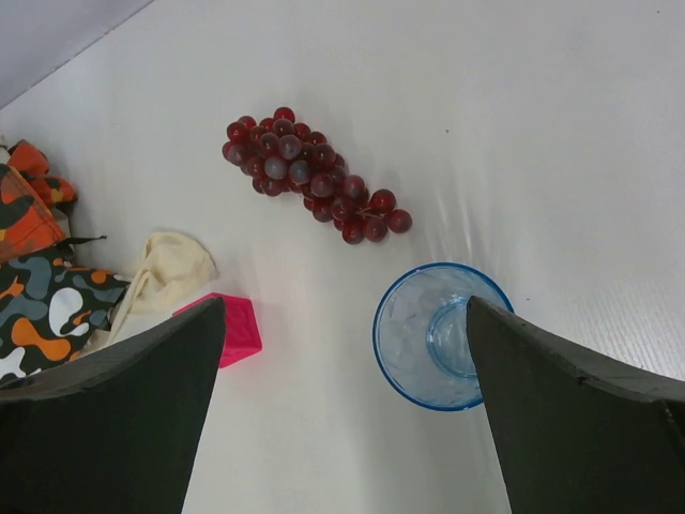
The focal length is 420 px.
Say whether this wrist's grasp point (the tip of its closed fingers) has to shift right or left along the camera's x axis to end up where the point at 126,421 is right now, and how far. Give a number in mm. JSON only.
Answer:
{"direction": "left", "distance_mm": 44}

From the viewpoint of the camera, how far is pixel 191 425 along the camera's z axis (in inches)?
4.66

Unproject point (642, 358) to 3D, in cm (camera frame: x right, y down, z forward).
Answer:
(19.2, 6.4, 26.9)

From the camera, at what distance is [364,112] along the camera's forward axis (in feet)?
1.29

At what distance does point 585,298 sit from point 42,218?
1.864ft

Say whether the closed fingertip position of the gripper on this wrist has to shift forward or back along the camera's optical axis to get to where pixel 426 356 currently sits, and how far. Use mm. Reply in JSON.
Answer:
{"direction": "forward", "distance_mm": 164}

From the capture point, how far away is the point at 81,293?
466 mm

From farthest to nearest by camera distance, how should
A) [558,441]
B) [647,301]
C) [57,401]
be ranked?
1. [647,301]
2. [558,441]
3. [57,401]

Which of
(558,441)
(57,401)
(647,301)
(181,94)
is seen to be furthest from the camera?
(181,94)

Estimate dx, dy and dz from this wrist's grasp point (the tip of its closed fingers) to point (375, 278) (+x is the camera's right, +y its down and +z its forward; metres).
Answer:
(0.025, -0.001, 0.210)

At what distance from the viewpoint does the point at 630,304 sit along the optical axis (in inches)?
10.91

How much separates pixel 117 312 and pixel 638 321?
504 millimetres

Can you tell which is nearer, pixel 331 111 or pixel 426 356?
pixel 426 356

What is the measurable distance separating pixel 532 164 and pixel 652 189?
80 millimetres

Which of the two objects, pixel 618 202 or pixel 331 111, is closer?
pixel 618 202

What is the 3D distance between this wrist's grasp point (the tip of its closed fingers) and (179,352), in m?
0.06

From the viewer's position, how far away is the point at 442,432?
31.4 cm

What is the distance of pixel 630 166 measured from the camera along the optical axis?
29.1 cm

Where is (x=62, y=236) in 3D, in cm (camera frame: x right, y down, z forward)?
(-34.8, -2.9, 50.6)

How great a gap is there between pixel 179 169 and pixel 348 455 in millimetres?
364

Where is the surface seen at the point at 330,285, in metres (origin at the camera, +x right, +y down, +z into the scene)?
(-0.015, 0.023, 0.376)

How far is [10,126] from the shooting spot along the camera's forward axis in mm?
686

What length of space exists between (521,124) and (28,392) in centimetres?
34.7

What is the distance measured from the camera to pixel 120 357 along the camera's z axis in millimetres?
91

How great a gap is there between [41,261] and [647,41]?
24.26 inches

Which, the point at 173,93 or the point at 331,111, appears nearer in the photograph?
the point at 331,111

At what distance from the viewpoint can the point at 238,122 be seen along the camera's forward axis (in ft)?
1.29
